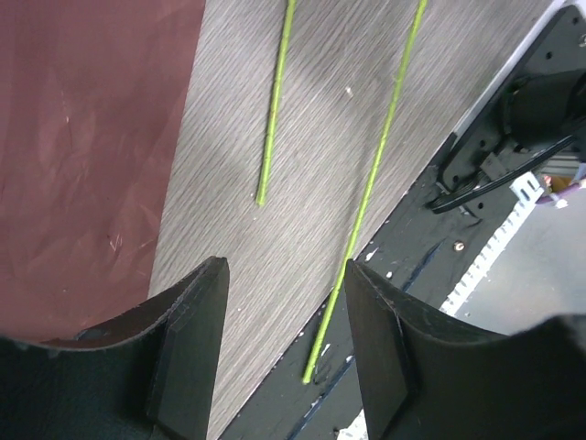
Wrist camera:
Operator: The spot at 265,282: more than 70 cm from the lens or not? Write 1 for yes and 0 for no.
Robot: 0
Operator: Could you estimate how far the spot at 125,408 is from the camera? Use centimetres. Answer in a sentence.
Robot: The spot at 125,408 sits 6.1 cm from the camera.
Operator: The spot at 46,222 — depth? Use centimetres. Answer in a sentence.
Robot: The spot at 46,222 sits 23.5 cm from the camera.
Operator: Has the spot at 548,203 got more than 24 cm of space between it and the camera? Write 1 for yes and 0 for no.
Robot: 1
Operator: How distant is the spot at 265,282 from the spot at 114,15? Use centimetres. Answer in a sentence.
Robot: As the crow flies, the spot at 114,15 to the spot at 265,282 is 21.2 cm.
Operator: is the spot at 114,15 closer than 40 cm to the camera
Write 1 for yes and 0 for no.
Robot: 1
